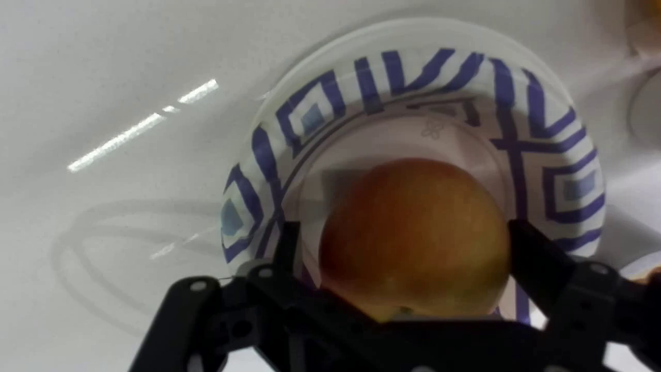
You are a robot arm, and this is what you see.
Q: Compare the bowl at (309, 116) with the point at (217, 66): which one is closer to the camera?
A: The bowl at (309, 116).
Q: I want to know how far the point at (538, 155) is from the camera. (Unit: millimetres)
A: 153 mm.
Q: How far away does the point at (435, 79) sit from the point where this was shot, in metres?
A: 0.121 m.
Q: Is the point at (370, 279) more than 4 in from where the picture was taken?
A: Yes.
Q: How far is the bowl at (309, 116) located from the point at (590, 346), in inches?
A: 3.8 in.
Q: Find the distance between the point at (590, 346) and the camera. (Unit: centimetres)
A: 7.7 cm.
